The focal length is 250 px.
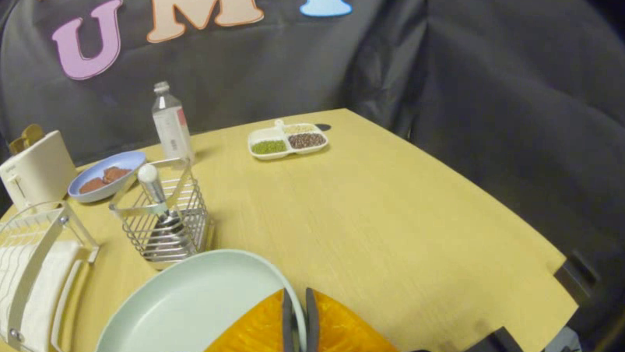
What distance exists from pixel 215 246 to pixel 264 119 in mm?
618

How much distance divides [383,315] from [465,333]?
91mm

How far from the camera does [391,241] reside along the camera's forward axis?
28.4 cm

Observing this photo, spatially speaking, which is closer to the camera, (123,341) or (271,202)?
(123,341)

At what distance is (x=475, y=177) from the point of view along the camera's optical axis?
827 millimetres

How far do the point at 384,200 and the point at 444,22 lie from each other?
0.908 metres

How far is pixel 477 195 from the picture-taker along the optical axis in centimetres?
33.6

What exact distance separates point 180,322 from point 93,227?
329mm

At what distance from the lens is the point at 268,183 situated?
0.417m

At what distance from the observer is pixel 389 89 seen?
2.805 ft

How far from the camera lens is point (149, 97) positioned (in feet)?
2.224

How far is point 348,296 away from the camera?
0.223m

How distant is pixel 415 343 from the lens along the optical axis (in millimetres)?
168

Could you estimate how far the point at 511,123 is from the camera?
2.134 ft

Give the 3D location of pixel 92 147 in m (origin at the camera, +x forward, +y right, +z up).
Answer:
(0.673, -0.802, 0.141)

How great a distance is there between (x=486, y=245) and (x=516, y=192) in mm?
674

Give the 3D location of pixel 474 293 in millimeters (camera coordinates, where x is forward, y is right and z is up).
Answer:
(202, 175, -138)

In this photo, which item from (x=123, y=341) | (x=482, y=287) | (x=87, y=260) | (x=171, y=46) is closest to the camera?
(x=123, y=341)

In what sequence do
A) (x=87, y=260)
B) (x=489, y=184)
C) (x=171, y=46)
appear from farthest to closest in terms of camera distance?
(x=489, y=184) → (x=171, y=46) → (x=87, y=260)

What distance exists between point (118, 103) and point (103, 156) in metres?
0.239

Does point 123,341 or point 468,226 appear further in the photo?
point 468,226

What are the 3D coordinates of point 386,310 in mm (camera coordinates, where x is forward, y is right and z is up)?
(204, 73, -144)

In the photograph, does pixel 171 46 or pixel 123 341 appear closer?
pixel 123 341
